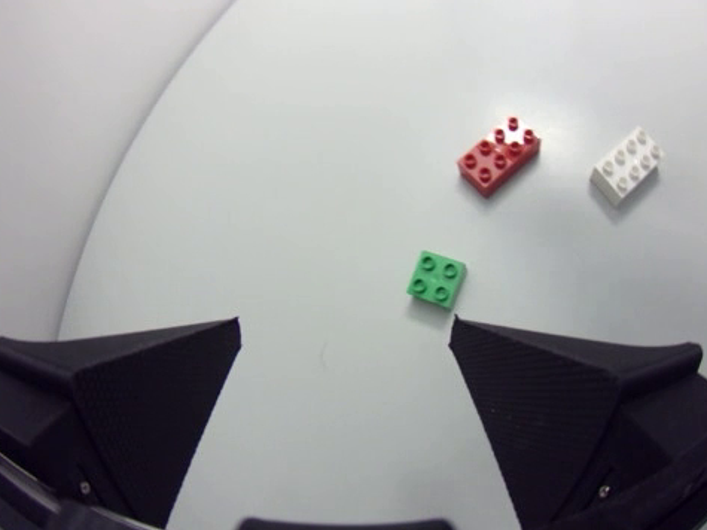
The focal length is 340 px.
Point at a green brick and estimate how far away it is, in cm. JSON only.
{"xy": [438, 277], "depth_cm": 21.5}
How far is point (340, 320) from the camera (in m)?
0.26
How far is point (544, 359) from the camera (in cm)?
6.0
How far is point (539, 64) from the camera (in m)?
0.24
